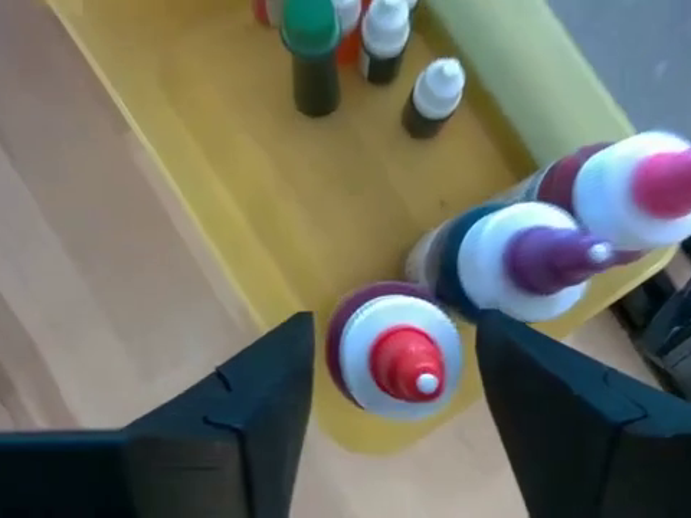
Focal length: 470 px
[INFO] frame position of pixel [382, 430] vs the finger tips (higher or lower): lower
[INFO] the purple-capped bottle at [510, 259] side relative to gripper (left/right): right
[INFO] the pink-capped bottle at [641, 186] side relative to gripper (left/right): right
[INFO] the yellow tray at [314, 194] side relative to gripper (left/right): left
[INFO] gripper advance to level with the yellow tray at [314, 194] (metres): 0.102
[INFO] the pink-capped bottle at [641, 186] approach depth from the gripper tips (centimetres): 0.7
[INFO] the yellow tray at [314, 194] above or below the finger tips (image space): above
